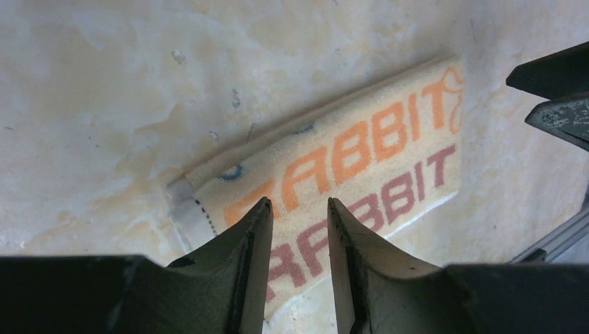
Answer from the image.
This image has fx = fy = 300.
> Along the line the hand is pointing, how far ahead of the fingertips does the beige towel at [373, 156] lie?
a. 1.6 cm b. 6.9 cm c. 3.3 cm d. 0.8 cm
b. 6.9 cm
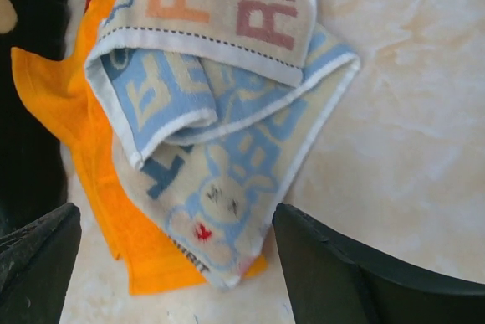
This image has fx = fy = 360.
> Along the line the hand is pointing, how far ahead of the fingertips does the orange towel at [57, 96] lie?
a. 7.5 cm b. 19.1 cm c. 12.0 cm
b. 19.1 cm
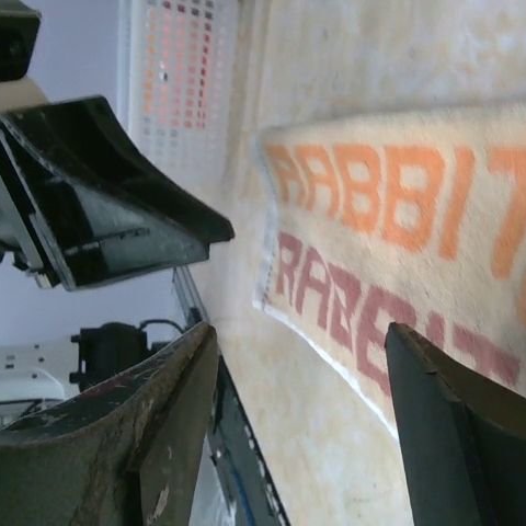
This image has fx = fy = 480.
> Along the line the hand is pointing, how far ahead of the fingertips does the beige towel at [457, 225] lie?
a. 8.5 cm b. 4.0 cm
b. 4.0 cm
